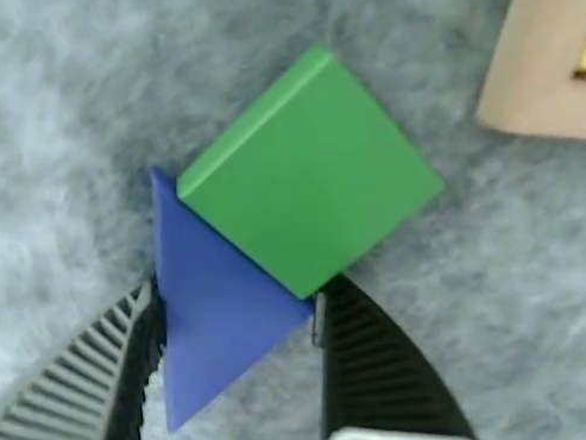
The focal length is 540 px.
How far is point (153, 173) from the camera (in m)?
0.098
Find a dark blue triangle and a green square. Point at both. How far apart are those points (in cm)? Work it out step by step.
Dark blue triangle: pixel (213, 307), depth ≈ 11.0 cm
Green square: pixel (309, 187), depth ≈ 9.5 cm
Difference across the image ≈ 2.9 cm
Depth difference = 11.0 − 9.5 = 1.5 cm
Total distance = √(difference across the image² + depth difference²) = √(2.9² + 1.5²) = 3.3 cm
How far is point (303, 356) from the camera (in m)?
0.125
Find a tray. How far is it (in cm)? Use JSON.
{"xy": [544, 55], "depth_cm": 8.5}
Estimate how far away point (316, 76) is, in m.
0.084
